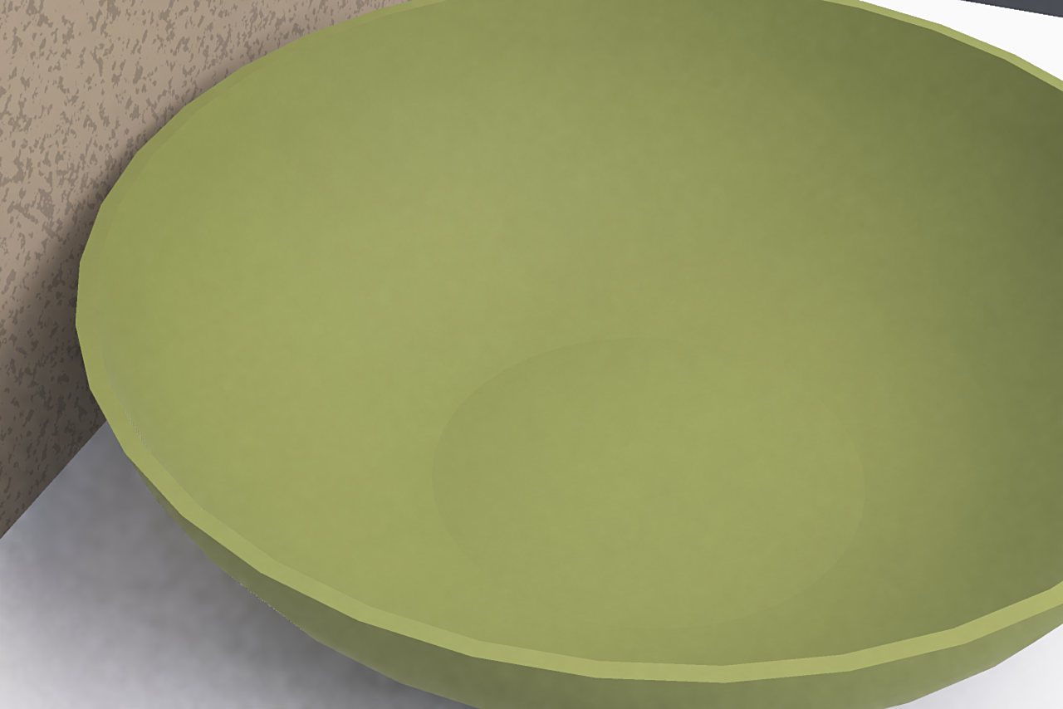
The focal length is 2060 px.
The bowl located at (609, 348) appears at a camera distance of 40 centimetres.
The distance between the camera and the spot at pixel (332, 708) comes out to 34 centimetres.
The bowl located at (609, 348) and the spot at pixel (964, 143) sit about 8 centimetres from each other.
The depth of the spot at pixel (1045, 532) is 34 centimetres.
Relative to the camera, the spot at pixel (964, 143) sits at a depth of 40 centimetres.
